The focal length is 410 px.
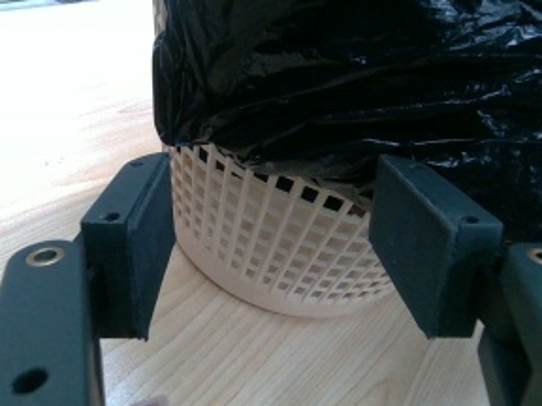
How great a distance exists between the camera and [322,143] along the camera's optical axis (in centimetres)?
11.3

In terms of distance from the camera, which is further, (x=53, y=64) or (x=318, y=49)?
(x=53, y=64)

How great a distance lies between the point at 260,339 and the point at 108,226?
0.589 feet

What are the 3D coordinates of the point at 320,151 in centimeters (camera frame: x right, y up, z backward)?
(1.4, 1.4, -11.2)

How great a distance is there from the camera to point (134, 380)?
20.3 cm

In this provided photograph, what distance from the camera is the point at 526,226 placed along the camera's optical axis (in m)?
0.100

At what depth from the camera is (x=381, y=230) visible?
104 millimetres

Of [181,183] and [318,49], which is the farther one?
[181,183]

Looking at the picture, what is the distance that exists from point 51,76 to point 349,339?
33.4 cm

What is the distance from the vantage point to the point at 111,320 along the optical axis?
0.266 feet

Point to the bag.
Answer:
(416, 76)

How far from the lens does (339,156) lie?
0.104 m

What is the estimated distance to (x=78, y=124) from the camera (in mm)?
321

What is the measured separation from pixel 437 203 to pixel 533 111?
4.3 centimetres

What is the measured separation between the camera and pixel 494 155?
0.346 ft

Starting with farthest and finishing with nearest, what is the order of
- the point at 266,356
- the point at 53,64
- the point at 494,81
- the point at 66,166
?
the point at 53,64 > the point at 66,166 > the point at 266,356 > the point at 494,81

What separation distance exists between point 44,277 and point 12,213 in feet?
0.728

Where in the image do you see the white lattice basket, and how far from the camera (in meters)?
[275,245], 0.196 meters

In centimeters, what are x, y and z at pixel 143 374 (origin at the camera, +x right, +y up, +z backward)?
(-6.5, -8.8, -20.6)
